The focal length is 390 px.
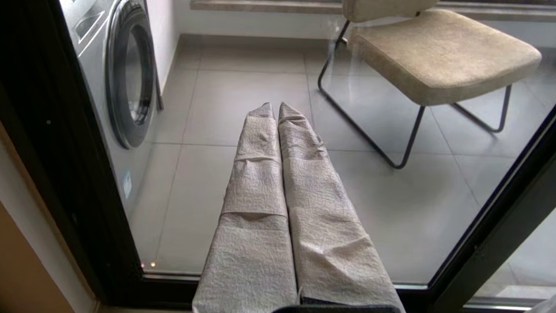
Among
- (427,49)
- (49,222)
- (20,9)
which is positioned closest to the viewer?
(20,9)

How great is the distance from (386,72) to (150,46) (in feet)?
2.897

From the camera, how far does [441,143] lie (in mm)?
1773

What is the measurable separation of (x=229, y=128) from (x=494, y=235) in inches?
43.06

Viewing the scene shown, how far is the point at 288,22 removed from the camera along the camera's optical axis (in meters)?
2.071

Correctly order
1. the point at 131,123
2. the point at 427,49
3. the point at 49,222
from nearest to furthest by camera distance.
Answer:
1. the point at 49,222
2. the point at 131,123
3. the point at 427,49

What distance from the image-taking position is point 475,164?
170.6 centimetres

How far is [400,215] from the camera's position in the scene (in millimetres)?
1498

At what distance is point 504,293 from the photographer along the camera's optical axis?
1325mm

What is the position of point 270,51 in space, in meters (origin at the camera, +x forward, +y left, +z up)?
(2.117, 0.043, 0.566)

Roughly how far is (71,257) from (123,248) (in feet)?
0.439

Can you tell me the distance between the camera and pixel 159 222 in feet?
4.488

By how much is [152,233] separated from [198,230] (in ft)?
0.522

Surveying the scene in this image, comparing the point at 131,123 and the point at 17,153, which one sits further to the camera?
the point at 131,123

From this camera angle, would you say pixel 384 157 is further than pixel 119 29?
Yes

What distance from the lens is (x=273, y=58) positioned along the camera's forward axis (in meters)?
2.069

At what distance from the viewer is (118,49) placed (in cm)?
104.2

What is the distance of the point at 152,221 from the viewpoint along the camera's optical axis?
1.369 m

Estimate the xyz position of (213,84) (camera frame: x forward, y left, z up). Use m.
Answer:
(1.882, 0.320, 0.345)

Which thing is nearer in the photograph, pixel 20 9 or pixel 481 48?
pixel 20 9

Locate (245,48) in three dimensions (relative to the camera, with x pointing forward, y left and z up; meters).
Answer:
(2.109, 0.182, 0.584)

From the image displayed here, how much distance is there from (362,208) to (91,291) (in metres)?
0.964

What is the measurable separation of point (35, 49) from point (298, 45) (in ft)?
5.586
